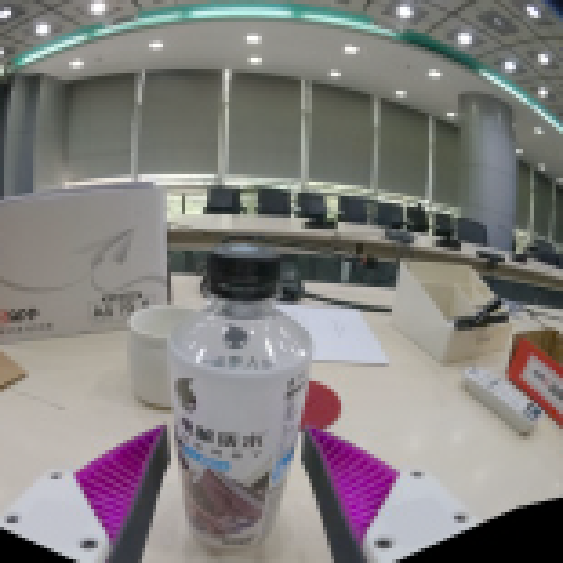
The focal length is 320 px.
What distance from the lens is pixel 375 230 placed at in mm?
2236

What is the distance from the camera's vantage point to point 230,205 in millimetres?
4557

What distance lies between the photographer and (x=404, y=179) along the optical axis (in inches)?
219.71

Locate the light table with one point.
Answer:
[30, 426]

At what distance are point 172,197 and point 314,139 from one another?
2.558 meters

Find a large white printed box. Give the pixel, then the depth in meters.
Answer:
[67, 256], 0.372 meters

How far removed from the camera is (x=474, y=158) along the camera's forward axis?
12.421ft

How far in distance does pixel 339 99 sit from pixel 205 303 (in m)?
5.585

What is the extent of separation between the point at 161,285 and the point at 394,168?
19.509ft

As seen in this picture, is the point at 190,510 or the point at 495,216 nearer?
the point at 190,510

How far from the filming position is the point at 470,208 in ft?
13.267

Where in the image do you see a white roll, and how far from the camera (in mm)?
(495, 404), 314 mm

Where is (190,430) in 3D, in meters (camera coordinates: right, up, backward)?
(-0.036, -0.060, -0.115)

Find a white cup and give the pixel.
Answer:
[161, 350]

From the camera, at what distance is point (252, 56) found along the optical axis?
376.1 centimetres

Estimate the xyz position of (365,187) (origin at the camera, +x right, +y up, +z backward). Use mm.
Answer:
(1543, 1718, -5457)

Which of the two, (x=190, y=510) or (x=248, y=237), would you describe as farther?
(x=248, y=237)

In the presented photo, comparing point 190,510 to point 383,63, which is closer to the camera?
point 190,510

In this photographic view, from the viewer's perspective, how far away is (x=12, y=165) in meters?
3.006

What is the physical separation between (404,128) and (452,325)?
6166mm

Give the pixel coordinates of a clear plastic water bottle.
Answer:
[237,408]

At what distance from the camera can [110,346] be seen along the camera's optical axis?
39.5 centimetres
